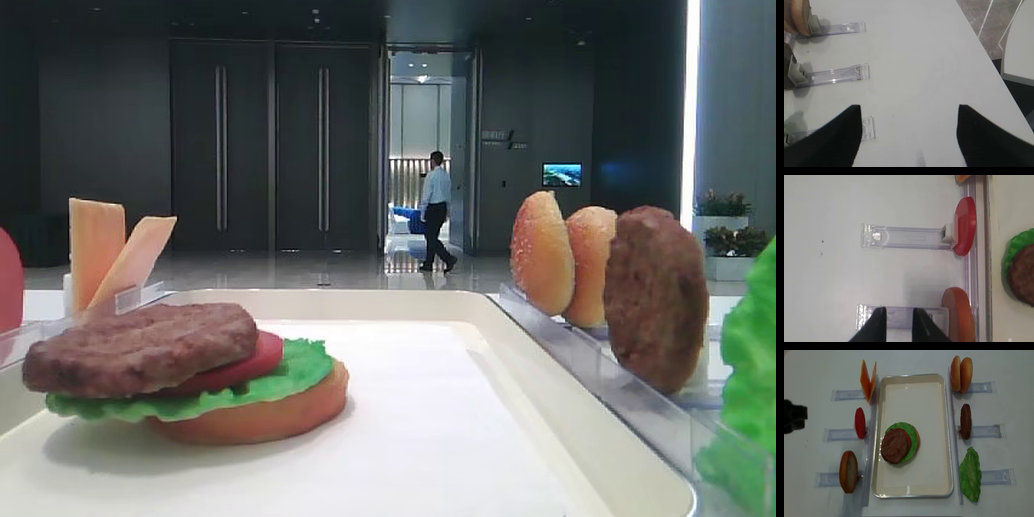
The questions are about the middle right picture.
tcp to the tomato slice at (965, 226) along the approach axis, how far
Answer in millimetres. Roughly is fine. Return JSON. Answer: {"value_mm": 177}
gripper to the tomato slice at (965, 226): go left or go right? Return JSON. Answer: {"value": "right"}
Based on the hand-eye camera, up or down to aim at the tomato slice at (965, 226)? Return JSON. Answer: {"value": "up"}
